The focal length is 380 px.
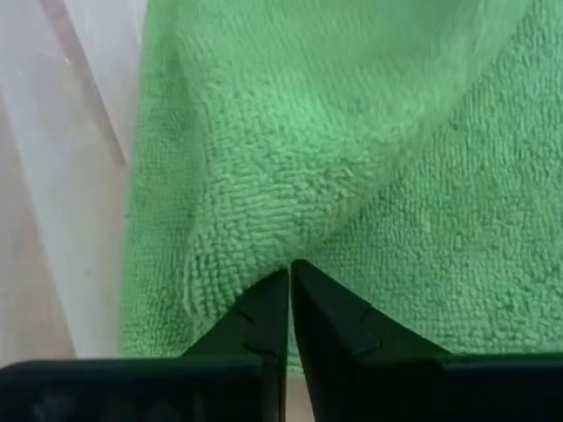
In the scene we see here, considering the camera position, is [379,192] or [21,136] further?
[21,136]

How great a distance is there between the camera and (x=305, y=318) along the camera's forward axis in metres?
0.088

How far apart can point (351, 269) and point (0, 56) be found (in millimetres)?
200

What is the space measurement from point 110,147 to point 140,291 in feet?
0.223

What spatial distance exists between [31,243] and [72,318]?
39mm

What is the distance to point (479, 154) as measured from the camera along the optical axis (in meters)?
0.126

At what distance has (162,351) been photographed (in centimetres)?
11.7

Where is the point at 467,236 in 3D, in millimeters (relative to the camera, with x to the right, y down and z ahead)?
(57, 8, 121)

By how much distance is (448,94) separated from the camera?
0.403 ft

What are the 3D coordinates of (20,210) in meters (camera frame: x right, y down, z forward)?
(-0.115, 0.000, 0.161)

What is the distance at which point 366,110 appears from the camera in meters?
0.120

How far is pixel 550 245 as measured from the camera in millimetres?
117

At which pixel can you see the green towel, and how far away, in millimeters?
[257,253], 101 millimeters

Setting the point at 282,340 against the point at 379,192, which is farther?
the point at 379,192

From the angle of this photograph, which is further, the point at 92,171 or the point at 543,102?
the point at 92,171

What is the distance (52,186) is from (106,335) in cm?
6.9

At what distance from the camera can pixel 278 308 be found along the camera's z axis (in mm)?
75

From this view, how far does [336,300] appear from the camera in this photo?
0.261 feet
